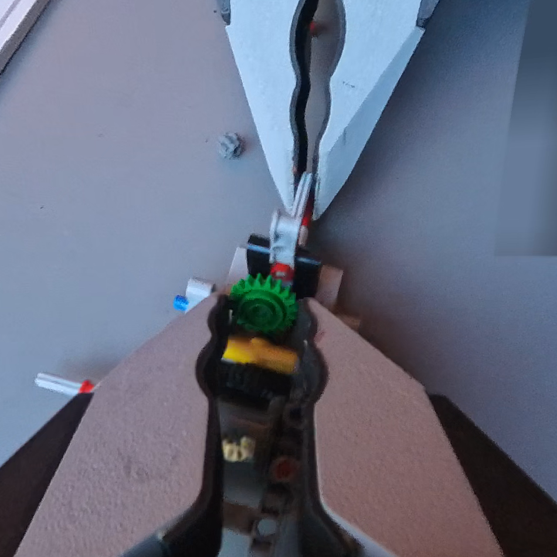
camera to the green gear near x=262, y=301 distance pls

About 14.2 centimetres.

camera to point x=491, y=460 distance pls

About 7.7 centimetres.

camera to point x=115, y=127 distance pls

About 21.0 centimetres.

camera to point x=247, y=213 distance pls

About 19.6 centimetres.

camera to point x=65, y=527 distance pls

About 6.3 centimetres.

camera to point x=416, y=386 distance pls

About 9.6 centimetres.

